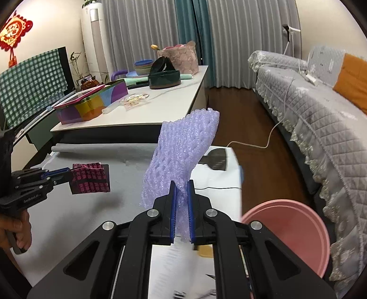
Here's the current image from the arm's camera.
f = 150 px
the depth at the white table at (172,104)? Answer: ~38.7 centimetres
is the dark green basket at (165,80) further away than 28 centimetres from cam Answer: yes
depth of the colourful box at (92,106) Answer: ~37.7 centimetres
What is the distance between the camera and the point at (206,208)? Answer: ~7.8 centimetres
